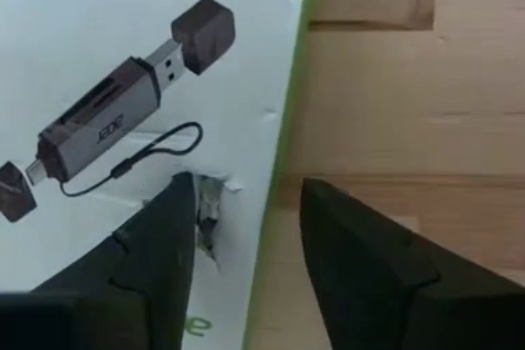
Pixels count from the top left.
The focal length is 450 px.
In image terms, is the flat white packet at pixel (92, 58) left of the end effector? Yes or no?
yes
